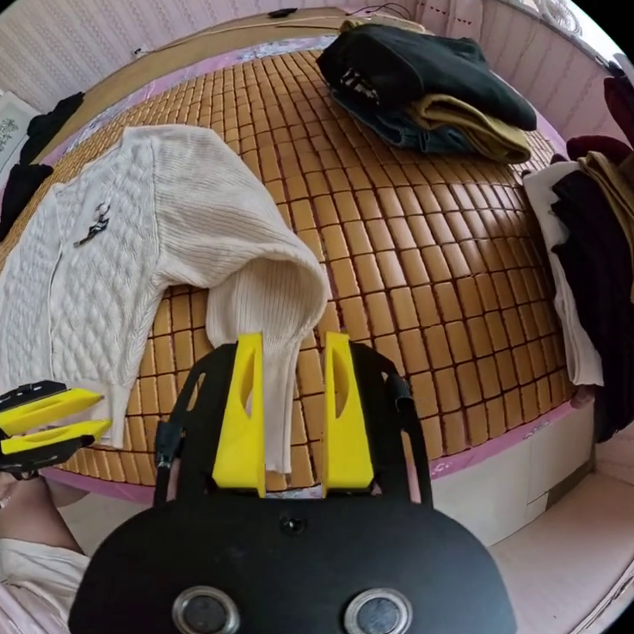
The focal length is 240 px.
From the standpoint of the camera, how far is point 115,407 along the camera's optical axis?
0.192 metres

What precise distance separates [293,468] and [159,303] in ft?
0.713

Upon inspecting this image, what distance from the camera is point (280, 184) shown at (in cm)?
26.4

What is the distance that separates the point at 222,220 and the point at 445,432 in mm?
310

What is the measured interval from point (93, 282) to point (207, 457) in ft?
1.090

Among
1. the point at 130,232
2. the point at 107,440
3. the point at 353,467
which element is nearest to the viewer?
the point at 353,467

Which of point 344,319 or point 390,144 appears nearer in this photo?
point 344,319

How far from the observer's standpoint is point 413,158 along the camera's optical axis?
0.269 meters

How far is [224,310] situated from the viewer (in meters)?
0.225

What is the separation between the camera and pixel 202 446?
0.061 meters

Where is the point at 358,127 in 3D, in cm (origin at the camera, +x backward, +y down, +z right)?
(-29.1, -27.4, 6.5)

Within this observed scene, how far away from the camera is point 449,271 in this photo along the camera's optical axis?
229mm

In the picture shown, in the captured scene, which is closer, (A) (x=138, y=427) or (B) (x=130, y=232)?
(A) (x=138, y=427)

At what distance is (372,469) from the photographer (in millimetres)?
59

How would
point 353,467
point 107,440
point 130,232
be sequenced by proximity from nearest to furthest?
1. point 353,467
2. point 107,440
3. point 130,232

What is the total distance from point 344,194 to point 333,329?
0.154m

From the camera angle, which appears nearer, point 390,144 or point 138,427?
point 138,427

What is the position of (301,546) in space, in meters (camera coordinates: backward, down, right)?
(-0.036, 0.047, -0.002)

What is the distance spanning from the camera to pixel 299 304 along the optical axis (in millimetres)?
222

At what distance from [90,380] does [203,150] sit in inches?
13.44

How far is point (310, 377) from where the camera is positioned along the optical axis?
20.9 centimetres

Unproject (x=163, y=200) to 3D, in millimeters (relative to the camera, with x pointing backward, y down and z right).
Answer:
(-256, -155, -194)

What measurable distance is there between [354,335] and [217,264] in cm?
15.2
